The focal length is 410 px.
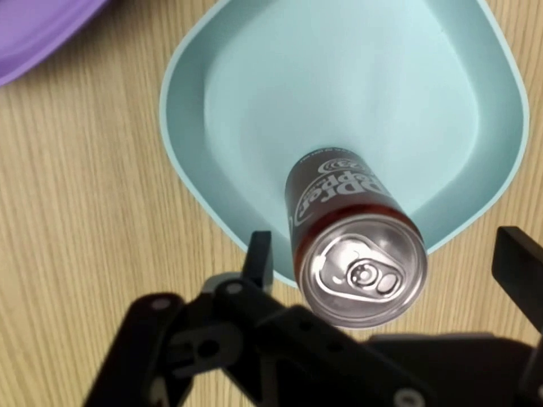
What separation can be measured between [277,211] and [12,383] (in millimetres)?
231

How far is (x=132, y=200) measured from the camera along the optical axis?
0.883 ft

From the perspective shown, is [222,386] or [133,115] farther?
[222,386]

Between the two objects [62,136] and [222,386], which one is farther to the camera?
[222,386]

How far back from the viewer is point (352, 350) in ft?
0.263

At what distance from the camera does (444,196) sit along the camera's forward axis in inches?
10.48

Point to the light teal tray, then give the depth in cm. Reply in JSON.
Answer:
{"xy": [348, 84], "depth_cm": 24.4}

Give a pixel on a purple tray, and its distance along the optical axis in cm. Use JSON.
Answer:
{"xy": [14, 48], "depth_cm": 23.5}

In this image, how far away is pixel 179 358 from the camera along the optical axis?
0.100 metres

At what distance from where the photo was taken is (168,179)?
0.868 ft

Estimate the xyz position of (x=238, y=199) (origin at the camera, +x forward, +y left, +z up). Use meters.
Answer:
(0.263, 0.020, 0.003)

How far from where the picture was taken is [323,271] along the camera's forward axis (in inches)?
6.40

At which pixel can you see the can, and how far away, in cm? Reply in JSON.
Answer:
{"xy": [336, 189], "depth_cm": 18.2}

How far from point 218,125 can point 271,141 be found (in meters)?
0.033

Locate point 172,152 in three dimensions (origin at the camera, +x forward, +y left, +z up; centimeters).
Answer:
(22.7, 5.3, 2.8)

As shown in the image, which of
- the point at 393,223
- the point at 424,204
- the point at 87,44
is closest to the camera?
the point at 393,223

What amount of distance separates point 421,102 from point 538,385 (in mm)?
210

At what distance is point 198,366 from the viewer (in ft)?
0.338

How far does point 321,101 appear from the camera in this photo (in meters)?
0.247

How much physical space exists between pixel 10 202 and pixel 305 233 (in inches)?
7.89
